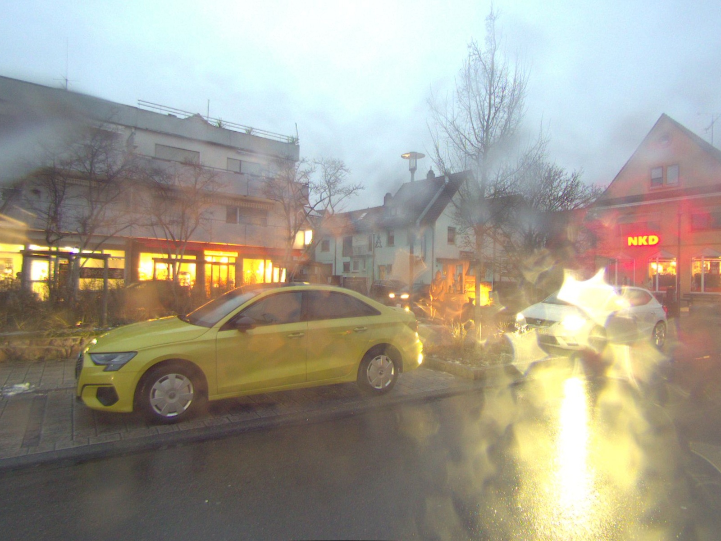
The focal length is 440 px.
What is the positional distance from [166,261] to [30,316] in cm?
351

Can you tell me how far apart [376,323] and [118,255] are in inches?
844

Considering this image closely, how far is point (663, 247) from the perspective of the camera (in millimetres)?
32145

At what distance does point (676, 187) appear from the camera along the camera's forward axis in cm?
3150

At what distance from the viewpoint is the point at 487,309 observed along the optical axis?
13.6 metres

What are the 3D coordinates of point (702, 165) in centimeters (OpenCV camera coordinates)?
(2290, -673, 3060)

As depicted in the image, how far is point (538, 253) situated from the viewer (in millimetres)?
18885

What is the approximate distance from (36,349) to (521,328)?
9420 millimetres

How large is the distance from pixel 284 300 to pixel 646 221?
41552mm

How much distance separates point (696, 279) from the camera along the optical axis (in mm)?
29882

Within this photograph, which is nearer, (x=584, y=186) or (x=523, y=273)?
(x=584, y=186)

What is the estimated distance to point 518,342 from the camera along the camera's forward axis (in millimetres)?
8580

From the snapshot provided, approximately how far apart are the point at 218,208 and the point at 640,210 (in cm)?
2995

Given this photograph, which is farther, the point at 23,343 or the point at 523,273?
the point at 523,273

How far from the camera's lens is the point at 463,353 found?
8142mm

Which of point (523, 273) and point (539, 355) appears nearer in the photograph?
point (539, 355)

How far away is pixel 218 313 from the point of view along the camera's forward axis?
493cm

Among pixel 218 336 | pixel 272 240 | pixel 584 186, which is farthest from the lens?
pixel 272 240

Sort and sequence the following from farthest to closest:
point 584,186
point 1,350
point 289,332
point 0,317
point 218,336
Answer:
point 584,186 → point 0,317 → point 1,350 → point 289,332 → point 218,336

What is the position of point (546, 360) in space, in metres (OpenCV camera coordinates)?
(3.35, 1.57, 8.11)

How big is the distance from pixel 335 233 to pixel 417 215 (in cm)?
1318

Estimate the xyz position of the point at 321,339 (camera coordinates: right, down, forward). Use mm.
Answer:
(-482, 816, 5460)

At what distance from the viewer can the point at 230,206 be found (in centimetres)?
2675
